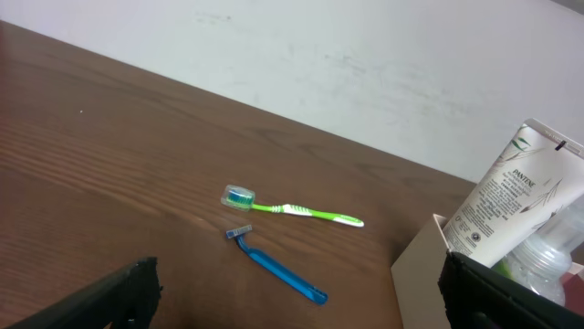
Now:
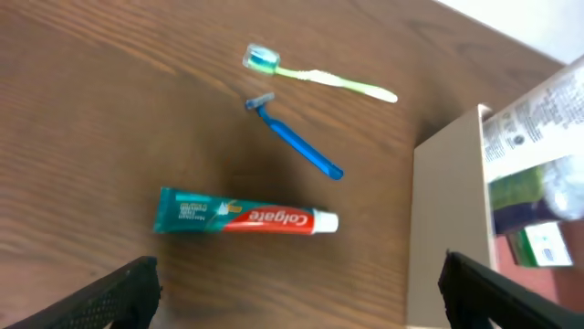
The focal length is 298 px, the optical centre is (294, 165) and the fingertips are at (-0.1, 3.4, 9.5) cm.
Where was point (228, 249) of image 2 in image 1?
out of view
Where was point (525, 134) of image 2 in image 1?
[478, 231]
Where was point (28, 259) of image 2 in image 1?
out of view
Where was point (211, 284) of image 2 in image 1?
out of view
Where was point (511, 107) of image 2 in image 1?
[459, 211]
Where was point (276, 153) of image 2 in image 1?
[258, 283]
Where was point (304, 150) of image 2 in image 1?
[285, 276]
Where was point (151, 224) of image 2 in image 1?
out of view
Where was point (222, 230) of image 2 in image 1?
out of view
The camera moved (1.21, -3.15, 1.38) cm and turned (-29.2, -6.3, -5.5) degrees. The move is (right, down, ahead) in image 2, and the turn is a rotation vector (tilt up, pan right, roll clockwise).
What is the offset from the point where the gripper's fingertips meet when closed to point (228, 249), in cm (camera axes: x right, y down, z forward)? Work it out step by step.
In image 1: out of view, so can't triangulate
Estimated depth ≈ 23.5 cm
Right of the camera = (x − centre x) × depth / focal length = (228 − 294) × 23.5 / 298 = -5.2 cm
Down from the camera = (y − centre y) × depth / focal length = (249 − 165) × 23.5 / 298 = 6.6 cm
From the fingertips = (right, down, depth) − fingertips = (-5.2, 6.6, 23.5) − (-0.1, 3.4, 9.5) = (-5.1, 3.2, 14.0) cm
Would closing now pinch that exact spot? no
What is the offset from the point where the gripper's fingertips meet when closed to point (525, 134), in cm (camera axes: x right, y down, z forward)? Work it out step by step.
In image 1: (478, 231)
Lens distortion: small
Without the rotation = (478, 231) rotated by (29.2, 6.3, 5.5) degrees = (527, 96)
Disparity in y = 96 − 134 = -38 px
Pixels from centre = 96 − 165 = -69 px
Depth = (focal length × move down − pixels from centre × move ahead) / disparity = (298 × (-3.15) − (-69) × 1.38) / (-38) = (-938.7 − (-95.22)) / (-38) = -843.48 / (-38) = 22.2 cm
Right of the camera ≈ 17.4 cm
Down from the camera ≈ -2.3 cm
From the fingertips = (right, down, depth) − fingertips = (17.4, -2.3, 22.2) − (-0.1, 3.4, 9.5) = (17.5, -5.7, 12.7) cm
Would closing now pinch that exact spot? no
